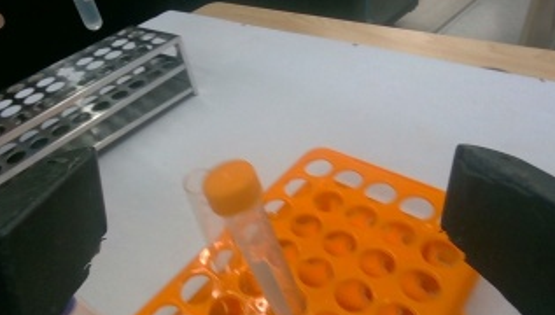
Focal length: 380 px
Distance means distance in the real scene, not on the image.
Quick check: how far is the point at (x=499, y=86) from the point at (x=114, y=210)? 37.7 cm
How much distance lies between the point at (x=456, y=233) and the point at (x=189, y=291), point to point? 15.8 cm
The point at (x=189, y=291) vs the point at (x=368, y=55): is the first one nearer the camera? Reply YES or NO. YES
